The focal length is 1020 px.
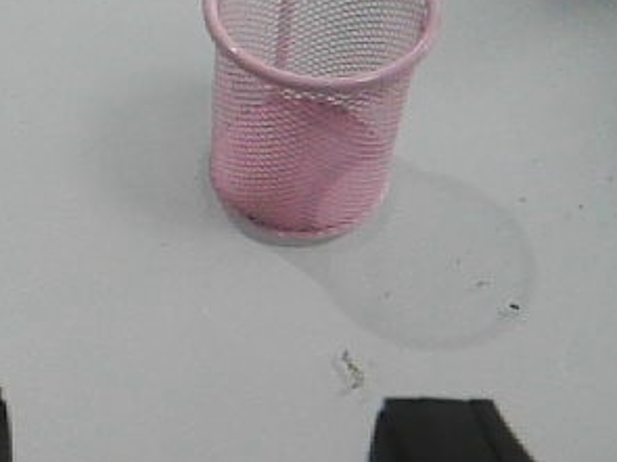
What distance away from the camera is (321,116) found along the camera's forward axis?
15.08 inches

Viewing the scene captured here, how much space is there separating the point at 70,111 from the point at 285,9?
0.118 metres

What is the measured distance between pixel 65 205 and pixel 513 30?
0.812 feet

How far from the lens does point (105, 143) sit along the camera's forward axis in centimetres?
47.2

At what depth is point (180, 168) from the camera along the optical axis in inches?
18.37

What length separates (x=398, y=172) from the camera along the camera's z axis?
1.560ft

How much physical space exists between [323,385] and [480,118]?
166 millimetres

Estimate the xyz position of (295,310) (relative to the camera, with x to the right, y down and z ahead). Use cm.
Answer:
(-0.5, 3.3, 42.7)

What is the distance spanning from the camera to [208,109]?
489 millimetres

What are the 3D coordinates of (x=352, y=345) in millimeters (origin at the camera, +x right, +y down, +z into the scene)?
(17, 46, 419)

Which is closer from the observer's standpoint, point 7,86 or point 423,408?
point 423,408

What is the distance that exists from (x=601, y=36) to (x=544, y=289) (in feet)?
0.540

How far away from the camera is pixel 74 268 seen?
429mm

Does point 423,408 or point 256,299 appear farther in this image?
point 256,299

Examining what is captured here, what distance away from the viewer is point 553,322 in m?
0.434

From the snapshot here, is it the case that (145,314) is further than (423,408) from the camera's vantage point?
Yes

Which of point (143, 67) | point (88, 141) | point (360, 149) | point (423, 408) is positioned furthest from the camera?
point (143, 67)

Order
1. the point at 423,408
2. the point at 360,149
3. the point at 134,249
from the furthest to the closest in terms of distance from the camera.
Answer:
1. the point at 134,249
2. the point at 360,149
3. the point at 423,408

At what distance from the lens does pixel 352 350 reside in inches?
16.45

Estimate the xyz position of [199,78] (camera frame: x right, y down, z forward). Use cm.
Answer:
(-5.3, -7.5, 50.2)

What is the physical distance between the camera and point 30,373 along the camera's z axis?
1.305 ft

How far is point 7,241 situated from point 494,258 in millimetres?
210
